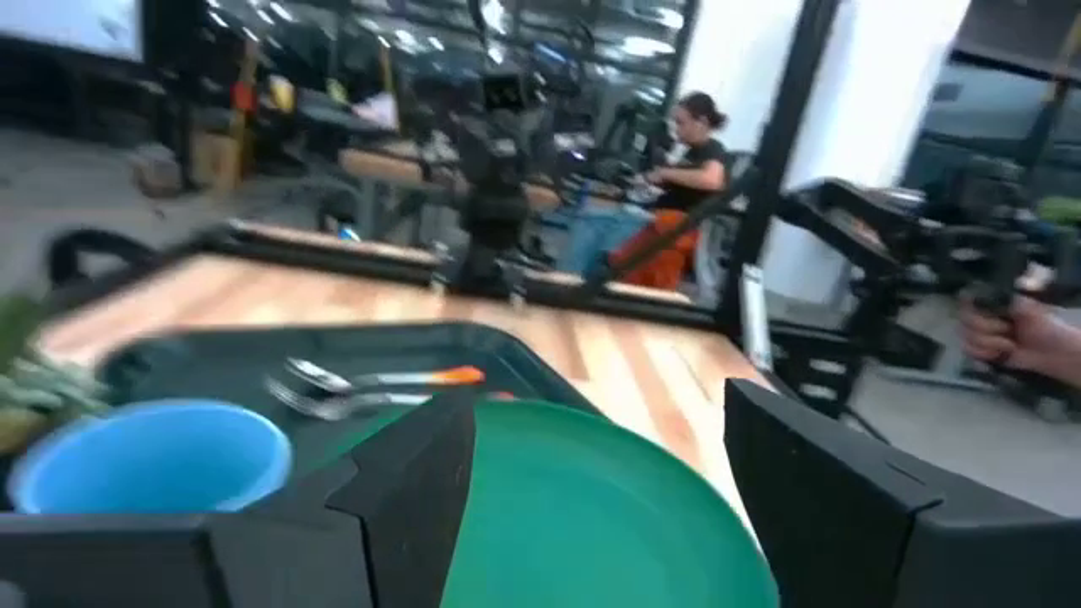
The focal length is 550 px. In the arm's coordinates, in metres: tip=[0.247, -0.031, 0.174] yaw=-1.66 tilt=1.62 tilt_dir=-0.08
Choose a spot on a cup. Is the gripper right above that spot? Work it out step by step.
Cup: at (152, 456)
Going straight down, the gripper lands: below the picture
Error right in the picture: about -0.156 m
Error up in the picture: about 0.096 m
Picture right, in the arm's axes = (cos(yaw), sin(yaw)) = (cos(-1.66), sin(-1.66)) = (-0.089, -0.996)
Picture up, in the arm's axes = (-sin(yaw), cos(yaw)) = (0.996, -0.089)
Move = error right * picture right + error up * picture up = -0.156 * (-0.089, -0.996) + 0.096 * (0.996, -0.089) = (0.110, 0.147) m
New position = tip + move = (0.247, -0.031) + (0.110, 0.147) = (0.357, 0.116) m
Distance to move = sqrt(0.110^2 + 0.147^2) = 0.184 m
Lined up (within 0.02 m)? 0.184 >= 0.02, so no
